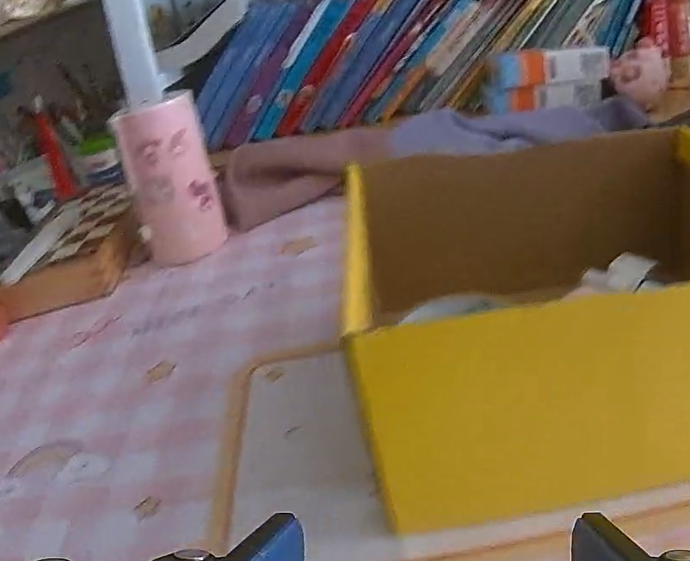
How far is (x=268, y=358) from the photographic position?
0.44 metres

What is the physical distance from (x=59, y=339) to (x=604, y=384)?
0.47 metres

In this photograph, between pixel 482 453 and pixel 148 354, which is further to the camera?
pixel 148 354

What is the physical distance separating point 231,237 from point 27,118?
1.721 ft

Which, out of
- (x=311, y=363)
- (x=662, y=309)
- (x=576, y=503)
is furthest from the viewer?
(x=311, y=363)

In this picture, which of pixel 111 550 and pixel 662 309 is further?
pixel 111 550

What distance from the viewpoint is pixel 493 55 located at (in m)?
0.73

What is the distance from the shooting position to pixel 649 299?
219 mm

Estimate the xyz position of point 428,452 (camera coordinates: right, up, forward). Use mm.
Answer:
(33, -70, 254)

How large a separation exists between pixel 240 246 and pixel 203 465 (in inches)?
12.16

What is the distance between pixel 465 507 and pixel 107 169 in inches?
28.28

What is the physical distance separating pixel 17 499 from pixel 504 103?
645 mm

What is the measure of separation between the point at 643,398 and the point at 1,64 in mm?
1115

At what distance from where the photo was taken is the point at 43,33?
944mm

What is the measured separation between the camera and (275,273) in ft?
1.83

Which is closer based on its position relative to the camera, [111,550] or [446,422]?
[446,422]

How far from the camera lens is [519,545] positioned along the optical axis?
26.1 centimetres

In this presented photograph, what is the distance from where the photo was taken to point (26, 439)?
414 mm

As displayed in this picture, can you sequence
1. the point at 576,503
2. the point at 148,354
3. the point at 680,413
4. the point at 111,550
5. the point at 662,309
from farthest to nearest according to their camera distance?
the point at 148,354 > the point at 111,550 > the point at 576,503 > the point at 680,413 > the point at 662,309

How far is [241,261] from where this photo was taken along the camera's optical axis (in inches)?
23.52

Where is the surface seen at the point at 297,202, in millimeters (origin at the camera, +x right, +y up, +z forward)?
(-52, 83, 684)

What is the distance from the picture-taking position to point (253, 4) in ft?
2.48

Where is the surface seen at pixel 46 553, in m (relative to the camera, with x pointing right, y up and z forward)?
(-0.173, -0.145, 0.312)
